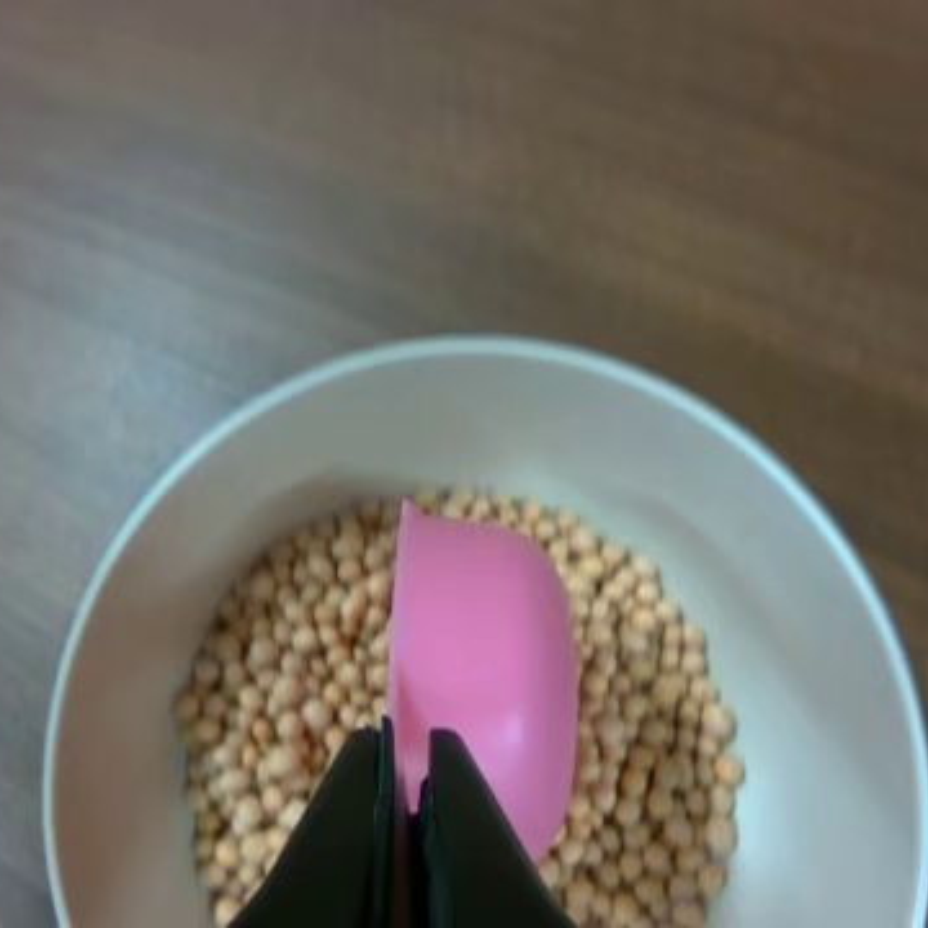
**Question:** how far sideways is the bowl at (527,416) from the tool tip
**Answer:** right by 1.1 inches

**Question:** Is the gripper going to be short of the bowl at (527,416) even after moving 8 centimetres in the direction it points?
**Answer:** yes

